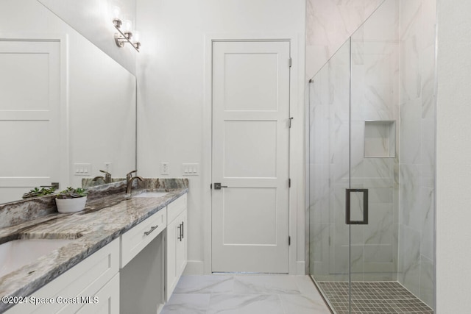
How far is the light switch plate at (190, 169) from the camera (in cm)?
258.0
